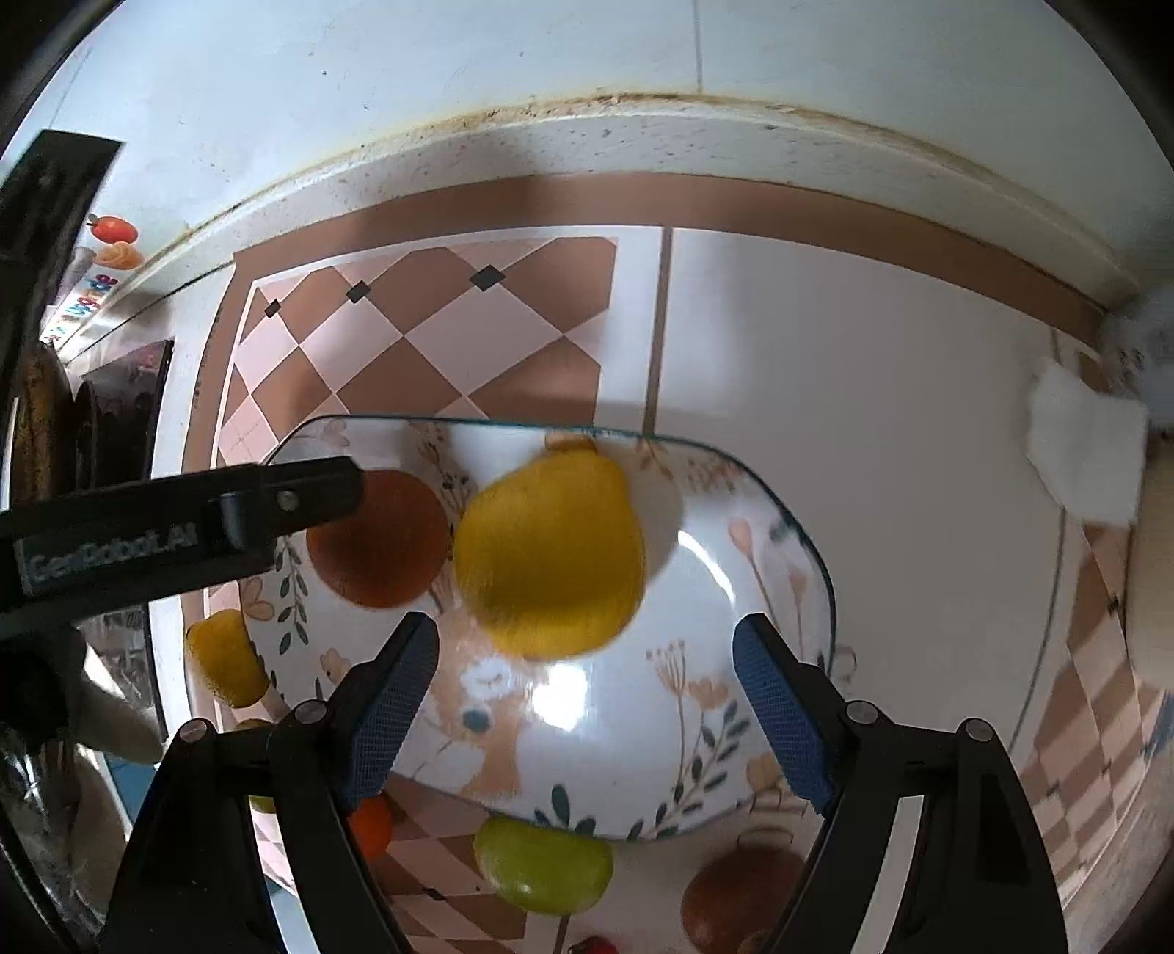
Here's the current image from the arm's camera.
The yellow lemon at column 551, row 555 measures 57 millimetres across.
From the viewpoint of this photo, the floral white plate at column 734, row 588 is 161 millimetres away.
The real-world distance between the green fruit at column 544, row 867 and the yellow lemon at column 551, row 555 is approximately 137 millimetres.
